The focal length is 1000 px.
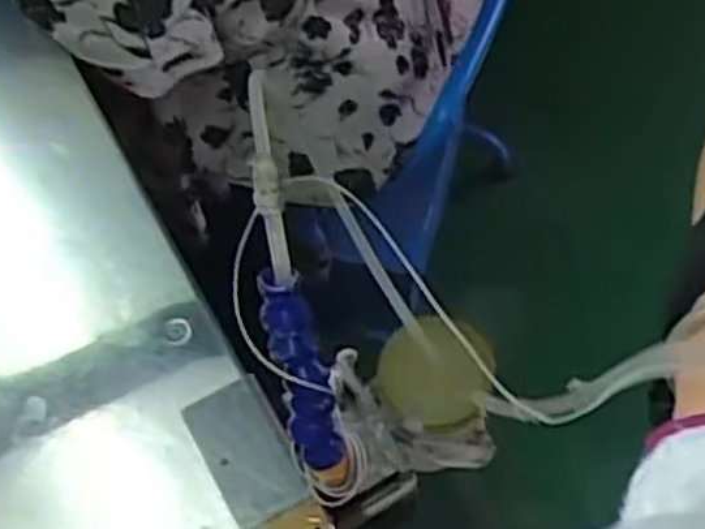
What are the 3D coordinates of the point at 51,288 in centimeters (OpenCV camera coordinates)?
(-53.9, 4.3, 181.3)

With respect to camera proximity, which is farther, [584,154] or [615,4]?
[584,154]

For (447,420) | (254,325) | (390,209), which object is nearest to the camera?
(254,325)

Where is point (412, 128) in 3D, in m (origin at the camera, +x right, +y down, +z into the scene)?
(0.058, -0.132, 0.965)

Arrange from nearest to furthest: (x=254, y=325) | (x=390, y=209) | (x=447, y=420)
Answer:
1. (x=254, y=325)
2. (x=447, y=420)
3. (x=390, y=209)

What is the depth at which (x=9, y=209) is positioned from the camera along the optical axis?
68.26 inches

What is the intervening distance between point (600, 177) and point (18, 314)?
1.039m

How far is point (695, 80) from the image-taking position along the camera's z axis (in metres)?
1.505

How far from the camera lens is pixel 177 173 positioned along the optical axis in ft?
3.391

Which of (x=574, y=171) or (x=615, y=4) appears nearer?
(x=615, y=4)

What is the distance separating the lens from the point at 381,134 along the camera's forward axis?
0.945 m

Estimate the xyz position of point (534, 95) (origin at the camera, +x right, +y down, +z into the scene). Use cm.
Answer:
(26.9, -24.9, 146.4)

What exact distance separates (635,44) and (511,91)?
0.611 ft

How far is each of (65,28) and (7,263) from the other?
3.727 ft

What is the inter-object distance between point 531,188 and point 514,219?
58 mm

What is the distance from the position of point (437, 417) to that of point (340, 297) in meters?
0.607

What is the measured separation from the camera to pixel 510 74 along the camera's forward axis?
141.2 centimetres

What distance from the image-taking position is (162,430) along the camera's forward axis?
610 mm

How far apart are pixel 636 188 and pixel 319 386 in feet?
4.059

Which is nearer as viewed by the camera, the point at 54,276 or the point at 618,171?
the point at 618,171

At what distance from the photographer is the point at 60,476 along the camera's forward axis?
0.608 metres

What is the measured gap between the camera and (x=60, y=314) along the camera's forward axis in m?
1.791

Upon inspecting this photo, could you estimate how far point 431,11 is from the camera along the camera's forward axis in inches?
40.02
